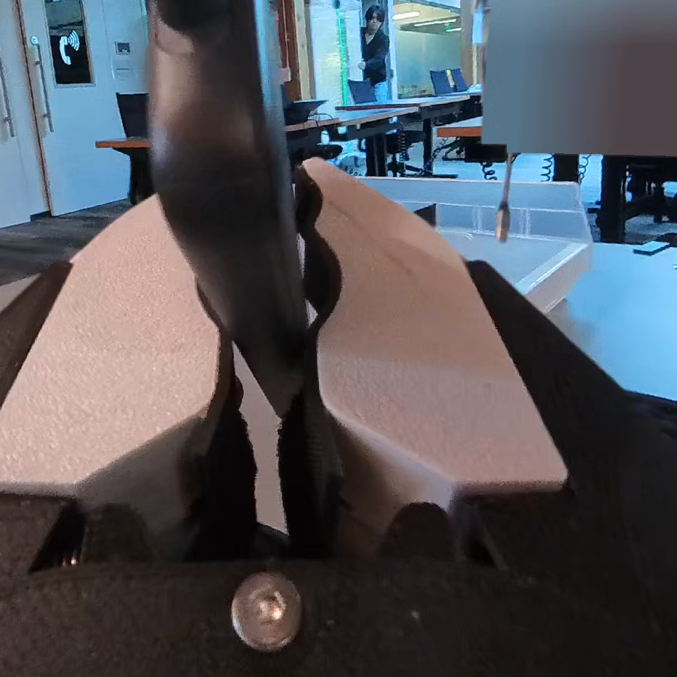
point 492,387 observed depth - 7.9 centimetres
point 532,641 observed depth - 5.6 centimetres
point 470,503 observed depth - 6.9 centimetres
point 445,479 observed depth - 7.0 centimetres
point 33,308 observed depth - 8.3 centimetres
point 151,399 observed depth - 7.3 centimetres
